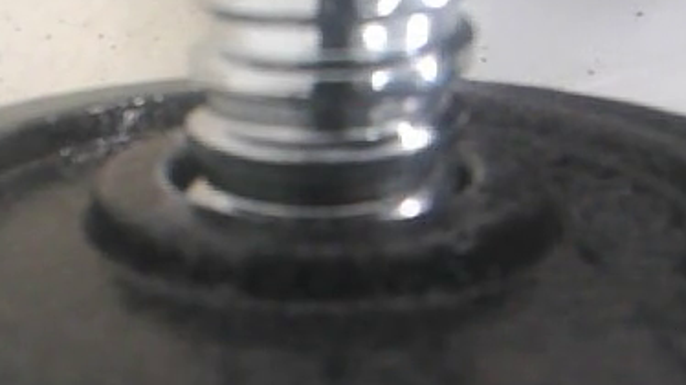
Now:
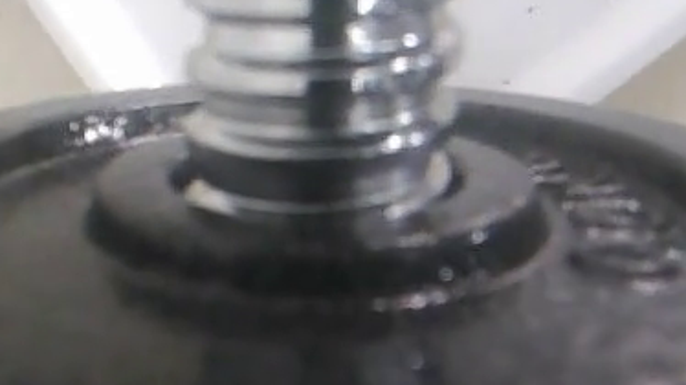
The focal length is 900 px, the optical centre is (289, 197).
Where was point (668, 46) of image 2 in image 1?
out of view
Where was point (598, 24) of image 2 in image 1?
out of view
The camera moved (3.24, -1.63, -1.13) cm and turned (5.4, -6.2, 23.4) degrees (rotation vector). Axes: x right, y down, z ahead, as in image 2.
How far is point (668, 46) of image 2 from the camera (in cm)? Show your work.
Match in image 1: out of view, so can't triangulate
Estimated depth ~ 24.8 cm
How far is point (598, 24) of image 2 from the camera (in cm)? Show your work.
Match in image 1: out of view, so can't triangulate
Estimated depth ~ 25.2 cm
